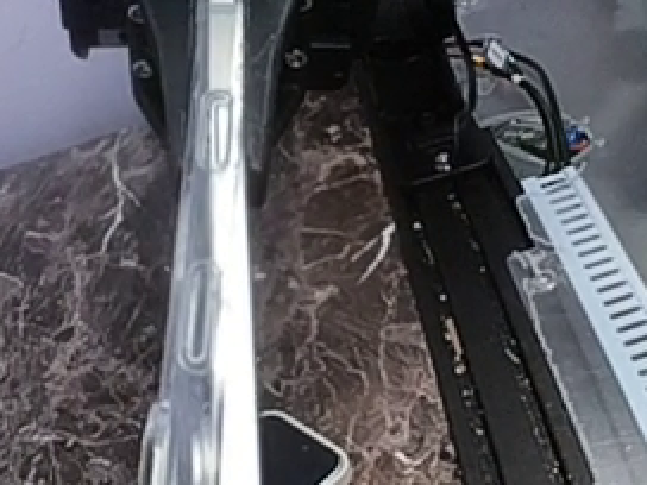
Please report the distance between the lens and the point at (160, 288). Answer in millimetres. Digits only.
Answer:
565
Quick one: the point at (572, 448) or the point at (120, 324), which is farther out from the camera?
Answer:
point at (120, 324)
i need the depth for the point at (215, 219)
Answer in millimetres. Digits only.
Answer:
144
Next, the distance between the point at (120, 324) and the point at (619, 445). Answer in millimetres. Digits only.
Answer:
334
Could you check which is nearer to the camera, the point at (619, 445) or the point at (355, 246)?
Answer:
point at (619, 445)
In this picture, how far from the camera is the point at (536, 203) (millimetres)? Digits only.
Answer:
520
distance from the point at (160, 288) to the point at (215, 219) (millimetres)? Digits only.
Answer:
434
